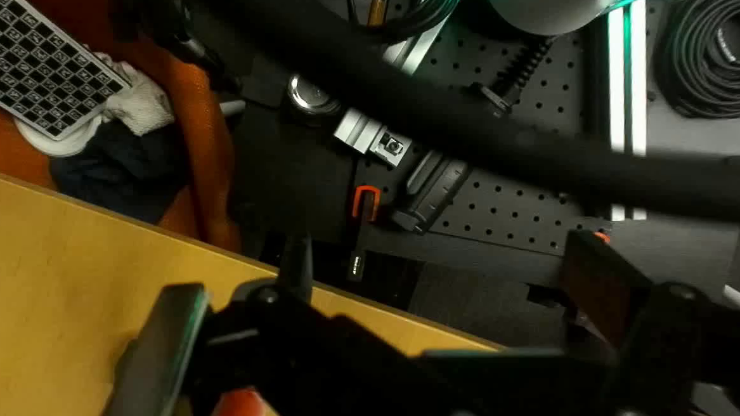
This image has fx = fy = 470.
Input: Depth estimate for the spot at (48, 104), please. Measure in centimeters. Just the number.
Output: 76.4
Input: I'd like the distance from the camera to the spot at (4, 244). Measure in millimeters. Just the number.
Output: 570
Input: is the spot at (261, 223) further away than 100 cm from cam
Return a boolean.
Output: false
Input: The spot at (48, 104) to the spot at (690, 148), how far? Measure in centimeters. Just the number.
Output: 94.5
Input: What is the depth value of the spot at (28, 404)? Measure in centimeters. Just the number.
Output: 58.3
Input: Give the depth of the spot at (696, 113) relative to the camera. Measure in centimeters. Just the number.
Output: 55.4
